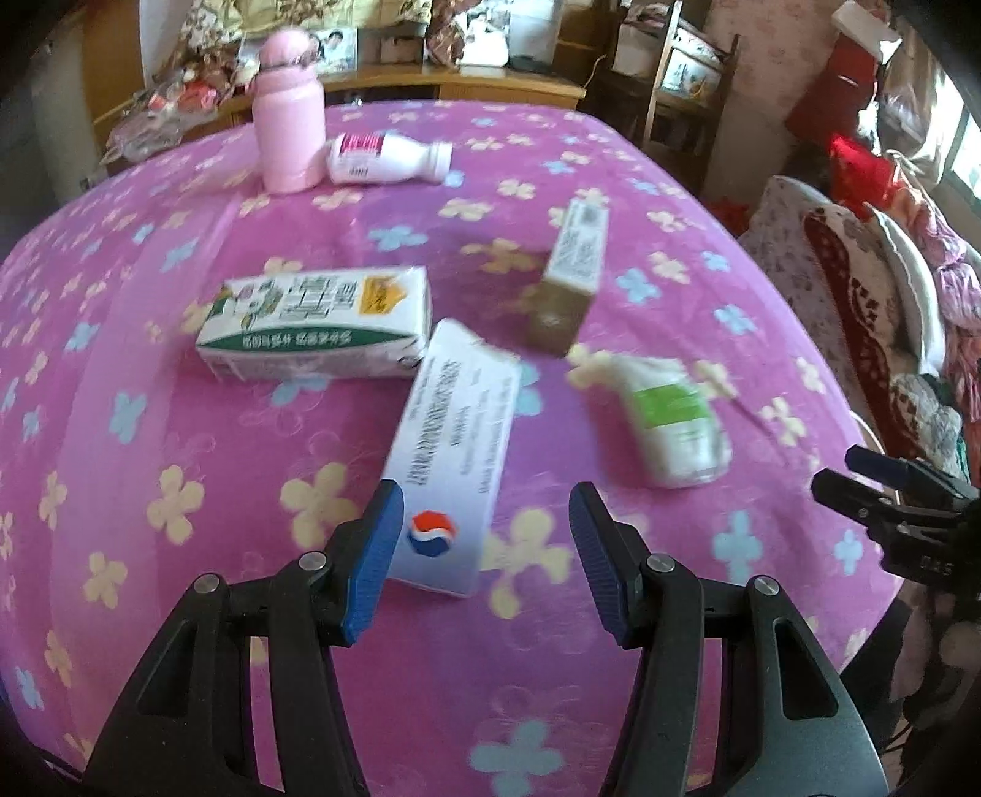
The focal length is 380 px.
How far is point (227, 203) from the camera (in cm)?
27.9
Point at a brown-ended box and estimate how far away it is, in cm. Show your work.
Location: (571, 276)
Opposite edges: (547, 262), (599, 283)
Size in the image = √((599 - 547)² + (283 - 262)²) = 56 px
Actual size ≈ 2.8 cm
Depth = focal length × actual size / size in the image = 380 × 2.8 / 56 = 19.0 cm
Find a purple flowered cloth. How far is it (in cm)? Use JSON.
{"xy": [246, 442], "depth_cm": 16.0}
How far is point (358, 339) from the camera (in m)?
0.16
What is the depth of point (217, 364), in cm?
15.8
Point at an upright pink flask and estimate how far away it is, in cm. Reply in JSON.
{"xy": [289, 117], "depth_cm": 22.3}
